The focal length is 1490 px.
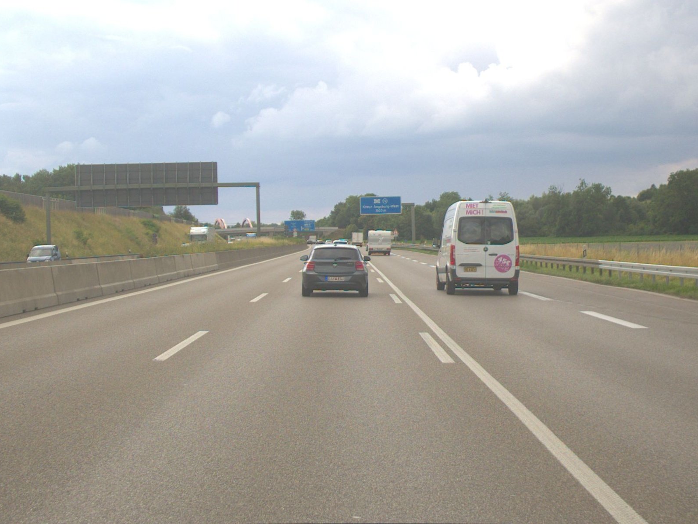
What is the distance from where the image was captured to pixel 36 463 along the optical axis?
10428 mm

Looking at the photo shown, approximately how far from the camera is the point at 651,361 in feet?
65.7

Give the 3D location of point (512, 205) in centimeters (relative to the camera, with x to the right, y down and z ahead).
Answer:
(442, -152, 4039)

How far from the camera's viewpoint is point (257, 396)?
48.9ft

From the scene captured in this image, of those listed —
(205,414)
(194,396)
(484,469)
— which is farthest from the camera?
(194,396)

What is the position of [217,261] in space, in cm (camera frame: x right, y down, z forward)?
(-616, -3, 7036)

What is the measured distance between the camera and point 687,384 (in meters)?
16.9

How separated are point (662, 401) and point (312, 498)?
6862mm

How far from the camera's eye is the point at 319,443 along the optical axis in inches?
453

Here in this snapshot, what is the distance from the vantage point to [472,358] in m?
20.2

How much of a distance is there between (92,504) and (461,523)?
223 centimetres

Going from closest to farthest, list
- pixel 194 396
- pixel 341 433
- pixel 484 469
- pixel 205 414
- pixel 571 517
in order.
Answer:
pixel 571 517 < pixel 484 469 < pixel 341 433 < pixel 205 414 < pixel 194 396

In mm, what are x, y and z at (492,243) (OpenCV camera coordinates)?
(3863, -489, 40245)

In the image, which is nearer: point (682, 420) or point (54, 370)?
point (682, 420)

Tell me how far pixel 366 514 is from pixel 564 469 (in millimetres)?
2182

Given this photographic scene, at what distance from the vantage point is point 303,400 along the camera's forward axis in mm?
14608

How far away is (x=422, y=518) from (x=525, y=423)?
15.0 ft

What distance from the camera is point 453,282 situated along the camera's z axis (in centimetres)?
4456

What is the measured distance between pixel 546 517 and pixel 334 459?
8.18ft

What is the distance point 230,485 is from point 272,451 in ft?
5.16

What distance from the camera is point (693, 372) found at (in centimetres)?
1826

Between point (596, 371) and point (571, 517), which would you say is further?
point (596, 371)

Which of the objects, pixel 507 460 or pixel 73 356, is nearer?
pixel 507 460
